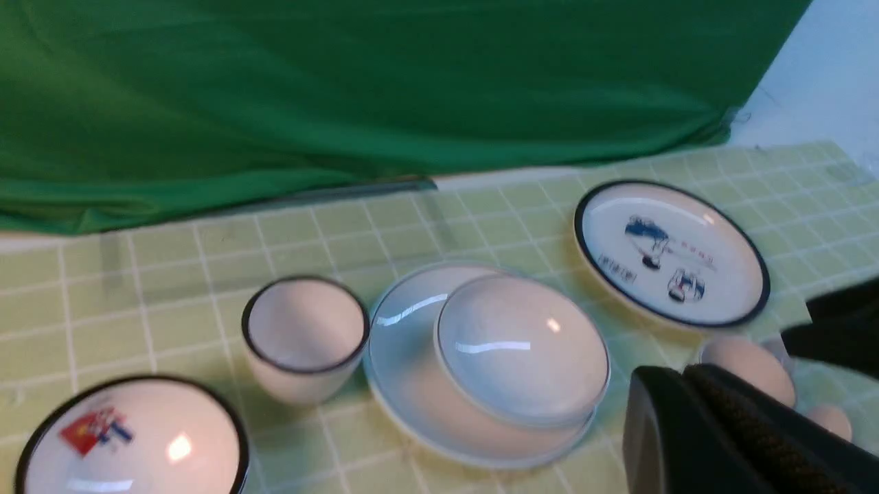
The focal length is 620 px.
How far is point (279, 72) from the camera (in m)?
0.47
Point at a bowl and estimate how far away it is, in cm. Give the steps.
Position in the image: (303, 318)
Edge pixels: (297, 275), (317, 402)
Size in the image = sqrt((317 - 297)**2 + (402 - 275)**2) = 129 px
True size ~ 8.1 cm
Depth = focal length * true size / size in the image = 620 * 8.1 / 129 = 38.9 cm
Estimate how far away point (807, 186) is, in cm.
75.4
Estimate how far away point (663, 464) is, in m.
0.09
